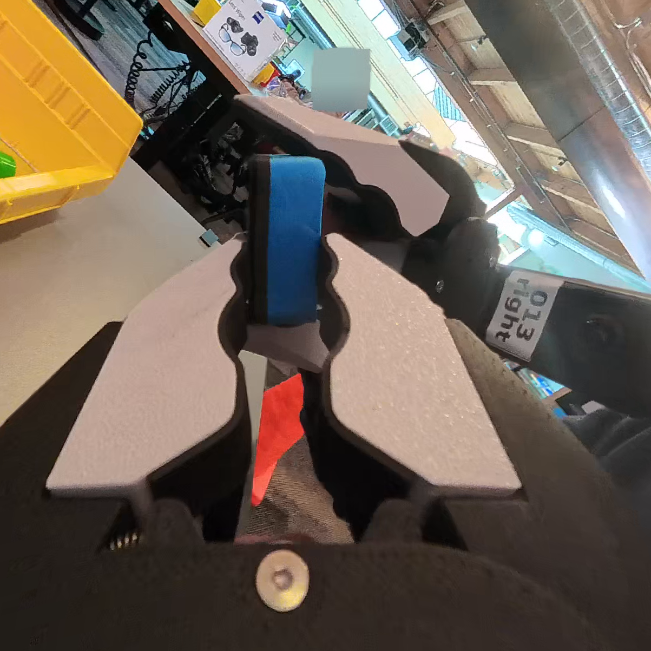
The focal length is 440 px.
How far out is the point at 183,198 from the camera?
8.043 feet

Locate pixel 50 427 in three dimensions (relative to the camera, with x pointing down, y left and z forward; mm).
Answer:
(16, 45, 69)

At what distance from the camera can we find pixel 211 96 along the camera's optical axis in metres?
1.478

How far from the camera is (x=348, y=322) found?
0.308 feet

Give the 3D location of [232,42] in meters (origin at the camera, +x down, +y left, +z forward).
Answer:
(-1.072, 0.357, 1.506)

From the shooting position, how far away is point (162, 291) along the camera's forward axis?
0.098 meters

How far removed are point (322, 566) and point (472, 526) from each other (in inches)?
0.86

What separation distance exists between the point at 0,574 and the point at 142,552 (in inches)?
0.71

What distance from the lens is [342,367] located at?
3.29 inches

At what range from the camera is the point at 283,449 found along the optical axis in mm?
1475

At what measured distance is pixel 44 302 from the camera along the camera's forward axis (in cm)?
28.4

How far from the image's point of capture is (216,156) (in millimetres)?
2748

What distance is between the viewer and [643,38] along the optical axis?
11.508 ft

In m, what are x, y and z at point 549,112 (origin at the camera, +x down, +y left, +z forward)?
(-1.965, -2.002, 3.985)
